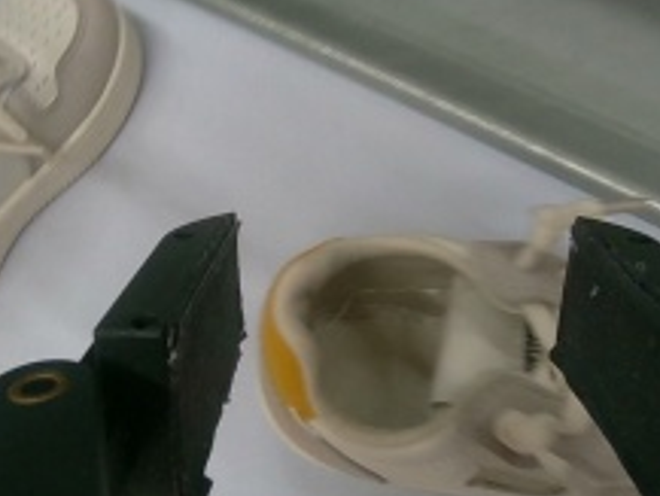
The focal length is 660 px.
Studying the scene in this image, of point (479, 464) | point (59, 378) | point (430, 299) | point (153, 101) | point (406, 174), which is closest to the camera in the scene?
point (59, 378)

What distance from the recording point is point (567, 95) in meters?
0.239

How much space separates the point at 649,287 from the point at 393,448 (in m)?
0.091

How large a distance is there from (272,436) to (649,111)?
0.565ft

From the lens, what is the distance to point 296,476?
206 millimetres

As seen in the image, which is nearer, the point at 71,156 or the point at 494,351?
the point at 494,351

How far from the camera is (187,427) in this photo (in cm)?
7.6

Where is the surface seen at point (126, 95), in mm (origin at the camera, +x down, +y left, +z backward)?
(-59, 79, -257)

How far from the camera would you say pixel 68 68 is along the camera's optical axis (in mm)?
230

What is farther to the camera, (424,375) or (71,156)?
(71,156)

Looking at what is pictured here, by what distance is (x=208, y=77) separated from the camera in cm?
26.6

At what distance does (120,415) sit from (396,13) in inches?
8.88

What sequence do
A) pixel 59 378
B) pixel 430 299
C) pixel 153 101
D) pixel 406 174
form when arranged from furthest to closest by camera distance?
pixel 153 101 → pixel 406 174 → pixel 430 299 → pixel 59 378

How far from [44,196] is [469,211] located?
0.504ft

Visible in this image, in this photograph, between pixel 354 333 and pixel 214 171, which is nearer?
pixel 354 333

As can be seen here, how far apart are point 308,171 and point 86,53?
0.090 meters

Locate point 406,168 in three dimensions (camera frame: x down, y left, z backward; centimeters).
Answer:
(-2.9, -2.8, -24.0)

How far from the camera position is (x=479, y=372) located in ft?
0.523

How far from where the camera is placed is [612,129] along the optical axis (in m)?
0.231

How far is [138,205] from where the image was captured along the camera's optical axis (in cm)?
24.8

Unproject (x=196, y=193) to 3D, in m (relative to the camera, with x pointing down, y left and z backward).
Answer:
(-0.020, 0.050, -0.247)

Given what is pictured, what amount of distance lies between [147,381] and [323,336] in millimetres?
118

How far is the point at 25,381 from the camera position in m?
0.068
